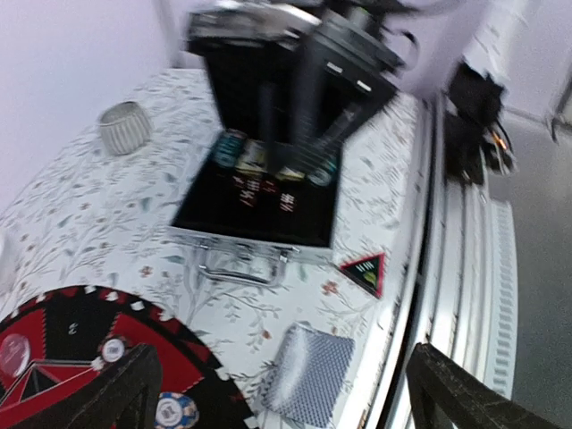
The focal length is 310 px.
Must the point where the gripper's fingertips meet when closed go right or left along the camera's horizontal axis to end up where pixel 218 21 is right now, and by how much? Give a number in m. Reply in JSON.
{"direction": "left", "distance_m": 0.043}

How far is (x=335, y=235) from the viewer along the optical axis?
1.220 feet

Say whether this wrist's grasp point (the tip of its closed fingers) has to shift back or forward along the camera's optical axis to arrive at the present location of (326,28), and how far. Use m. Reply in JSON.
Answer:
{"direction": "forward", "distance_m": 0.064}

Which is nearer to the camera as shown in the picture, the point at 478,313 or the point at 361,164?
the point at 478,313

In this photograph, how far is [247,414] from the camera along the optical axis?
0.795 feet

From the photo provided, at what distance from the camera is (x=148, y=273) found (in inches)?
13.84

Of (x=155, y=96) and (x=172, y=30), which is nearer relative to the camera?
(x=155, y=96)

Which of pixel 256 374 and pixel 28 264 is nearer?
pixel 256 374

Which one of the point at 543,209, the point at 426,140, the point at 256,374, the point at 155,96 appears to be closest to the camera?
the point at 256,374

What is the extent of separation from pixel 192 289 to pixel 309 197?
186 mm

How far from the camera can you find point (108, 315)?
0.31 meters

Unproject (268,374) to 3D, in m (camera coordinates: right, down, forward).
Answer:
(-0.015, 0.161, 0.269)

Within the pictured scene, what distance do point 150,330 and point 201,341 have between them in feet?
0.21

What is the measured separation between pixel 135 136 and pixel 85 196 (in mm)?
140

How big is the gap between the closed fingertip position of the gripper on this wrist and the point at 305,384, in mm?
184

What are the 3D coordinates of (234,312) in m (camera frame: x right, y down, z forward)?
(-0.053, 0.110, 0.315)

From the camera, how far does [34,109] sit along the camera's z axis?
470 mm

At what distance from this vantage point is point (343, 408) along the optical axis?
0.24 meters

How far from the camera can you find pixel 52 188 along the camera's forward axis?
48.2cm

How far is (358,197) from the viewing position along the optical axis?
0.41 meters

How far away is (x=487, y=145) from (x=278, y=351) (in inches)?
18.79

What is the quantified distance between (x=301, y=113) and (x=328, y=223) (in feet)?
0.68

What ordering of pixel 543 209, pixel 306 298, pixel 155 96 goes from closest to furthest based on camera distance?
pixel 306 298, pixel 543 209, pixel 155 96

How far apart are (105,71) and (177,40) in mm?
247

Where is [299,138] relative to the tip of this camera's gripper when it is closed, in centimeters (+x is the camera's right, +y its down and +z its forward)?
(0.9, -9.2, 7.6)

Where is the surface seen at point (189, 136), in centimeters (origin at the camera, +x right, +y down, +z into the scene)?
(-17.4, -13.7, 53.5)

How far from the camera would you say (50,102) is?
0.50 meters
